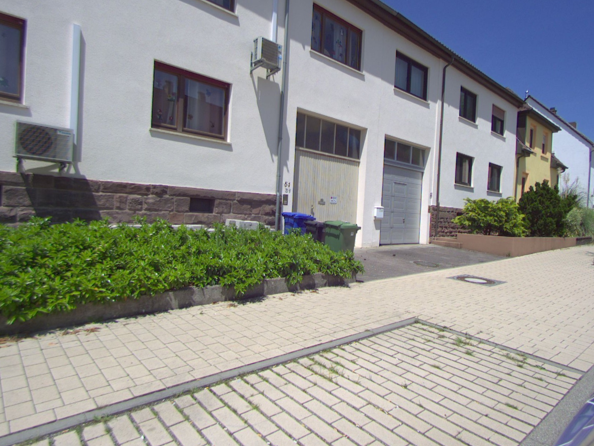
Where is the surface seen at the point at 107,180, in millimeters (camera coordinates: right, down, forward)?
(-3515, -771, 6933)

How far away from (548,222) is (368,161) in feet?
31.4

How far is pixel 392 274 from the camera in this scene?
26.7 feet

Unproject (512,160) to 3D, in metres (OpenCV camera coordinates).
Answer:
(11.26, -3.16, 19.35)

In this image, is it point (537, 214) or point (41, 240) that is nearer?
point (41, 240)

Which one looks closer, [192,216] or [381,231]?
[192,216]

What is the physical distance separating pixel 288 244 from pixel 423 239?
893cm

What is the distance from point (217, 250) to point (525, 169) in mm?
20769

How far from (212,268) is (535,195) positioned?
16435 mm

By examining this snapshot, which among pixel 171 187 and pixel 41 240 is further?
pixel 171 187

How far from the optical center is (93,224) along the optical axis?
568 cm

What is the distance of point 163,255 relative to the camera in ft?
17.2

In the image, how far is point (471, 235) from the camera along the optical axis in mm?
13637

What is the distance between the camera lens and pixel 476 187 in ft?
55.3

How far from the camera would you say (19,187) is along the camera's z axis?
6.02 metres

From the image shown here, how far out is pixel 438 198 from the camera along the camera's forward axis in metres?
14.6

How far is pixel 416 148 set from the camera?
15004mm

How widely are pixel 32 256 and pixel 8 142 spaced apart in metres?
2.80

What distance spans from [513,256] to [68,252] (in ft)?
42.1

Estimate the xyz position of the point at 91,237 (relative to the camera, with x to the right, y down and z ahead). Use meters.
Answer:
(-2.76, 0.19, 5.03)

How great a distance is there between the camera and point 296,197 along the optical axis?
1035 centimetres

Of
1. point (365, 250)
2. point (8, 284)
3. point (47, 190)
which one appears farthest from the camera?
point (365, 250)

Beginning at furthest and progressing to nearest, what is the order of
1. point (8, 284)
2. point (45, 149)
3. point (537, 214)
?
point (537, 214) → point (45, 149) → point (8, 284)
